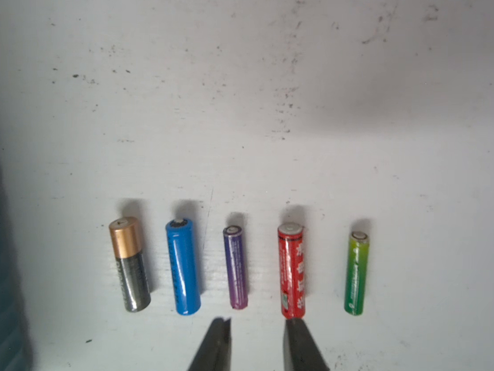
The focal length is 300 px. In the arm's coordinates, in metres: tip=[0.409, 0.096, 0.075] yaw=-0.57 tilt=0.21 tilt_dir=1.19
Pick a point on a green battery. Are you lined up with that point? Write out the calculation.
Green battery: at (360, 242)
Where the gripper would land: (256, 231)
Gap right in the picture ≈ 0.053 m
Gap up in the picture ≈ -0.001 m
Picture right, in the arm's axes = (cos(yaw), sin(yaw)) = (cos(-0.57), sin(-0.57)) = (0.842, -0.540)
Picture up, in the arm's axes = (-sin(yaw), cos(yaw)) = (0.540, 0.842)
Move = gap right × picture right + gap up × picture up = 0.053 × (0.842, -0.540) + (-0.001) × (0.540, 0.842) = (0.044, -0.029) m
New position = tip + move = (0.409, 0.096) + (0.044, -0.029) = (0.453, 0.067) m
Length of the move = √(0.044² + (-0.029)²) = 0.053 m
Lined up (within 0.02 m)? 0.053 ≥ 0.02, so no
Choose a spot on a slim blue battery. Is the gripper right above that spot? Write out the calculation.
Slim blue battery: at (180, 228)
Where the gripper would land: (256, 231)
Gap right in the picture ≈ -0.039 m
Gap up in the picture ≈ 0.005 m
Picture right, in the arm's axes = (cos(yaw), sin(yaw)) = (cos(-0.57), sin(-0.57)) = (0.842, -0.540)
Picture up, in the arm's axes = (-sin(yaw), cos(yaw)) = (0.540, 0.842)
Move = gap right × picture right + gap up × picture up = -0.039 × (0.842, -0.540) + 0.005 × (0.540, 0.842) = (-0.030, 0.025) m
New position = tip + move = (0.409, 0.096) + (-0.030, 0.025) = (0.379, 0.121) m
Length of the move = √((-0.030)² + 0.025²) = 0.039 m
Lined up (within 0.02 m)? 0.039 ≥ 0.02, so no
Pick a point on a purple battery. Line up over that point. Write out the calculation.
Purple battery: at (233, 234)
Where the gripper would land: (256, 231)
Gap right in the picture ≈ -0.012 m
Gap up in the picture ≈ 0.002 m
Picture right, in the arm's axes = (cos(yaw), sin(yaw)) = (cos(-0.57), sin(-0.57)) = (0.842, -0.540)
Picture up, in the arm's axes = (-sin(yaw), cos(yaw)) = (0.540, 0.842)
Move = gap right × picture right + gap up × picture up = -0.012 × (0.842, -0.540) + 0.002 × (0.540, 0.842) = (-0.009, 0.008) m
New position = tip + move = (0.409, 0.096) + (-0.009, 0.008) = (0.400, 0.104) m
Length of the move = √((-0.009)² + 0.008²) = 0.012 m
Already lined up (within 0.02 m)? 0.012 < 0.02, so yes
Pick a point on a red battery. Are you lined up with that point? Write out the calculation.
Red battery: at (292, 274)
Where the gripper would land: (256, 231)
Gap right in the picture ≈ 0.019 m
Gap up in the picture ≈ -0.016 m
Picture right, in the arm's axes = (cos(yaw), sin(yaw)) = (cos(-0.57), sin(-0.57)) = (0.842, -0.540)
Picture up, in the arm's axes = (-sin(yaw), cos(yaw)) = (0.540, 0.842)
Move = gap right × picture right + gap up × picture up = 0.019 × (0.842, -0.540) + (-0.016) × (0.540, 0.842) = (0.007, -0.024) m
New position = tip + move = (0.409, 0.096) + (0.007, -0.024) = (0.416, 0.072) m
Length of the move = √(0.007² + (-0.024)²) = 0.025 m
Lined up (within 0.02 m)? 0.025 ≥ 0.02, so no
